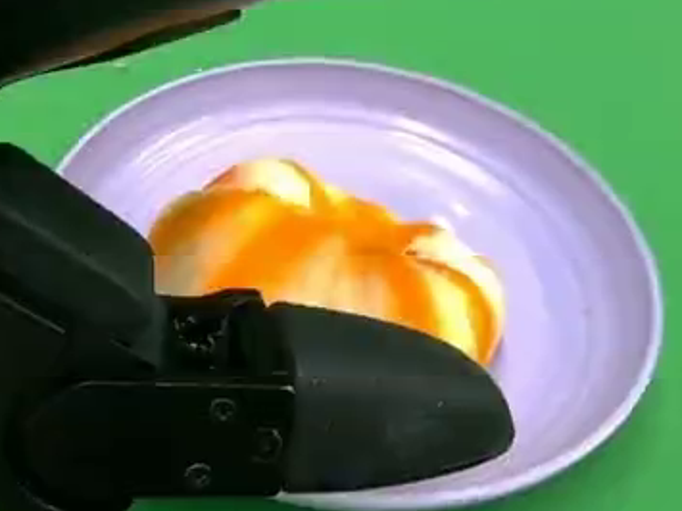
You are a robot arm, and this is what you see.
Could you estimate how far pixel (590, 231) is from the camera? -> 0.278 m
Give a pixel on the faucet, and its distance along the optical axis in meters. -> No faucet in view
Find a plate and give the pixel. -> (565, 291)
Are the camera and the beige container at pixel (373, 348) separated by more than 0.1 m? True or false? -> Can't see any beige container
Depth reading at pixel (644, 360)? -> 0.225 m
